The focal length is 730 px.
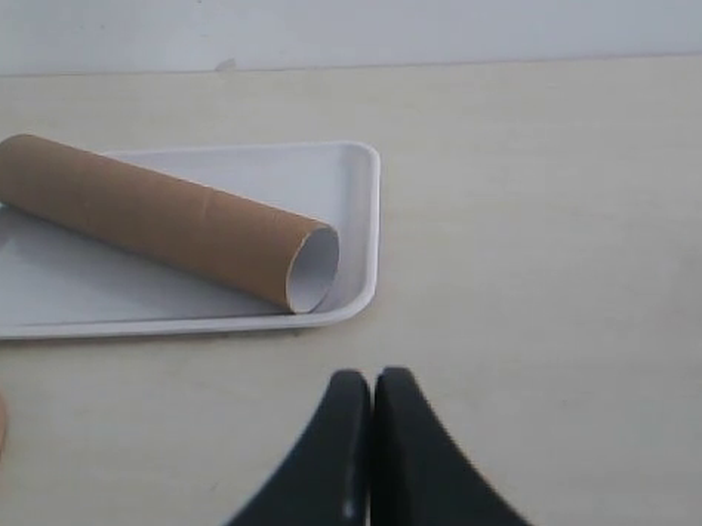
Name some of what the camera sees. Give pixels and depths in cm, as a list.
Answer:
- tube (157, 218): 41.7 cm
- tray (126, 297): 43.4 cm

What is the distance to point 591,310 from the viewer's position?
385 mm

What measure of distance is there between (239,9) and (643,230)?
0.418 meters

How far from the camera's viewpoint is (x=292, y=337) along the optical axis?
395 millimetres

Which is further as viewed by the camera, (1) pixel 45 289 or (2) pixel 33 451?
(1) pixel 45 289

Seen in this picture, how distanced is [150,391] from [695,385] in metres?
0.262

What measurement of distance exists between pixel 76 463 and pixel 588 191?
338 mm

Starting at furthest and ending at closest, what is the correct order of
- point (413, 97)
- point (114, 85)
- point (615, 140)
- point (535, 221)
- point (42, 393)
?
point (114, 85), point (413, 97), point (615, 140), point (535, 221), point (42, 393)

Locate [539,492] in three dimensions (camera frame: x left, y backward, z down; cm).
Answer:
(-7.7, -30.3, 9.4)

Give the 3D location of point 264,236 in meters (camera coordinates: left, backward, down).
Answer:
(0.045, -0.380, -0.014)

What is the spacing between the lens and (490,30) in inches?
25.27

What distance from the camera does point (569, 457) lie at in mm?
315

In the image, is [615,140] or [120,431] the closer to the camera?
[120,431]

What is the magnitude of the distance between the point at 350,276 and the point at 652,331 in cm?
16.6

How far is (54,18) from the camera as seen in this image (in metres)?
0.696

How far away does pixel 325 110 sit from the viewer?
2.021 feet

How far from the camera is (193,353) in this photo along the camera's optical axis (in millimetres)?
394

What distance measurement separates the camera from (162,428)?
13.95 inches
